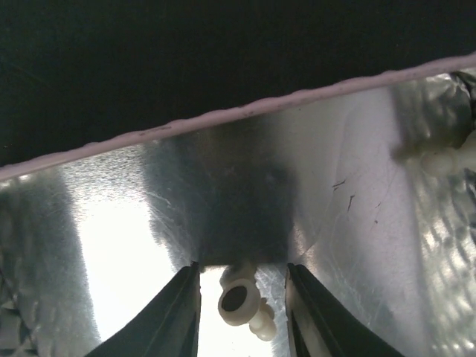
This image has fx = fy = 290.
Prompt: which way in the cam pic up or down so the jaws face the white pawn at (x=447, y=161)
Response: Up.

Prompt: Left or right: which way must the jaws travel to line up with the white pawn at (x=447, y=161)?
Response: Right.

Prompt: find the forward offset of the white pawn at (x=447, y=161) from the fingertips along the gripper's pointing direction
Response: About 1.4 cm.

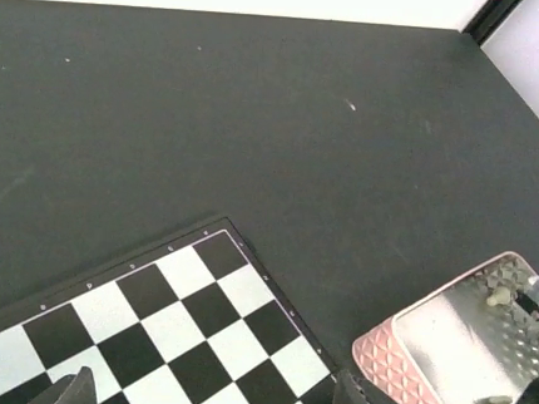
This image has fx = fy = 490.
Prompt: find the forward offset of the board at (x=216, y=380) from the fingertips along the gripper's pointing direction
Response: About 16.4 cm.

